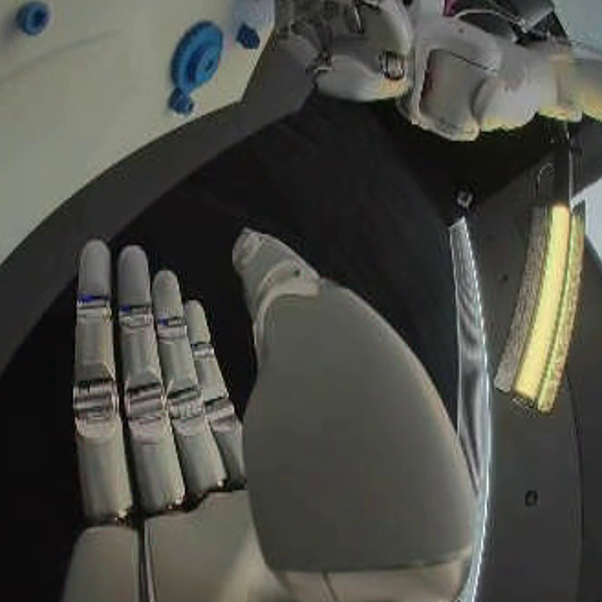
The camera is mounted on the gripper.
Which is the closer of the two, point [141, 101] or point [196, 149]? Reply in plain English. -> Point [141, 101] is in front.
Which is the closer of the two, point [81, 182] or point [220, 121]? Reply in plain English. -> Point [81, 182] is in front.
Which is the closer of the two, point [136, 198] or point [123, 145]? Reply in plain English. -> Point [123, 145] is in front.
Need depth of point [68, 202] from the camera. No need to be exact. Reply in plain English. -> It's 6 in away.
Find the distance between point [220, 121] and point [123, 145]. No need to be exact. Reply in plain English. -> Looks like 8 in.
